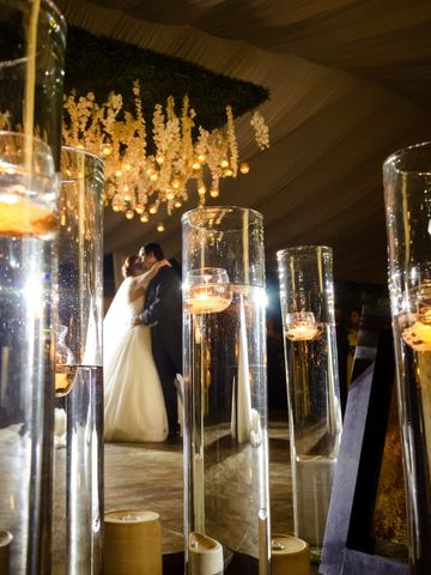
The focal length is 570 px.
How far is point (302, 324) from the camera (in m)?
1.24
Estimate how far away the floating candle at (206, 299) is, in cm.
79.1
